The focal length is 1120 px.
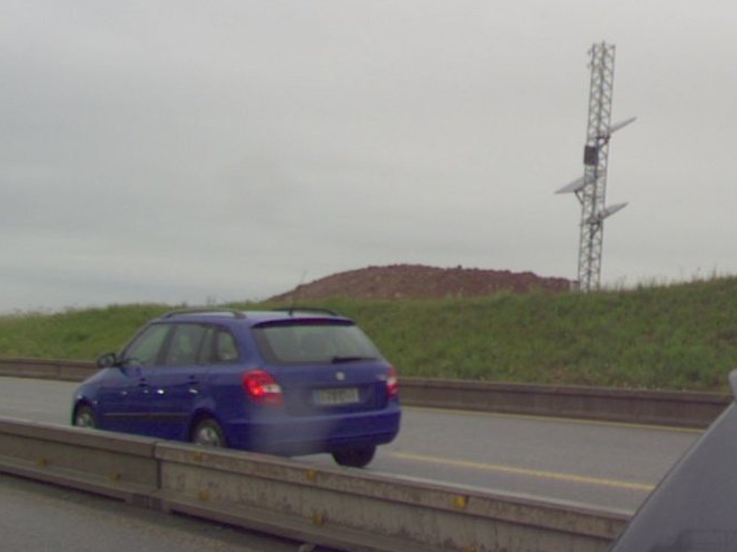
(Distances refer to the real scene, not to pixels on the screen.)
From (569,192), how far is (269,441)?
1360 inches

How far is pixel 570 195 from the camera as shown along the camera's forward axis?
4303 centimetres

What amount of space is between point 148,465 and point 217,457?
125 cm

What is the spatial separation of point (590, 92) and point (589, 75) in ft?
2.18

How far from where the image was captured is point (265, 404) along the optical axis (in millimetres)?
9320

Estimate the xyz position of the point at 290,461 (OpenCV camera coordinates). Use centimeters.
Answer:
(-57, 140, 908)

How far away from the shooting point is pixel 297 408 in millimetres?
9087

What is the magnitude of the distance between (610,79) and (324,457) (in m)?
36.7

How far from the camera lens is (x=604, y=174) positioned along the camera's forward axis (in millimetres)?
42617

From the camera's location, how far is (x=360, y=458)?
8.42 m

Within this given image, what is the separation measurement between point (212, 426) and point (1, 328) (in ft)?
165

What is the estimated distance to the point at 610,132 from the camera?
4285cm

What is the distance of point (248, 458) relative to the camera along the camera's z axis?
9568mm

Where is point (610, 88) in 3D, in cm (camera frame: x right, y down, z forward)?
(935, -717, 4287)

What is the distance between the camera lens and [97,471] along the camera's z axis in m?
9.97

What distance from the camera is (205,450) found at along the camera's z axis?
33.0 ft

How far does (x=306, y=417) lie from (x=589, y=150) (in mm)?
35654

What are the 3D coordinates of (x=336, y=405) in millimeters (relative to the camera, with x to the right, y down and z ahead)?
(-208, 937, 8625)
